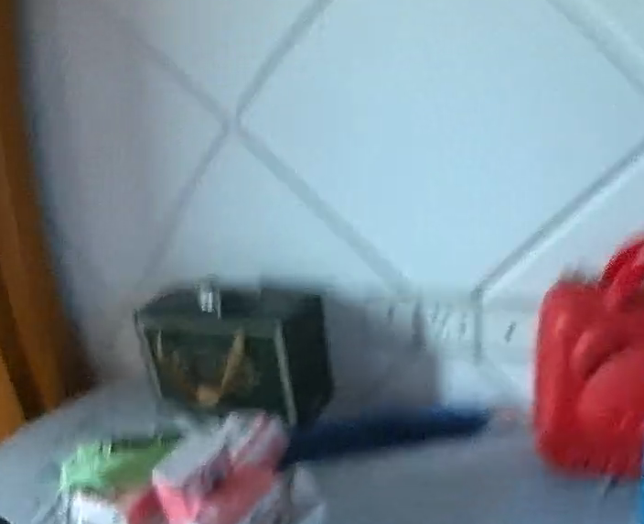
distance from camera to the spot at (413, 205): 22.3 in
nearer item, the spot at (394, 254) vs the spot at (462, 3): the spot at (462, 3)
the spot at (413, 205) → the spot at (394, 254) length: 2.2 in
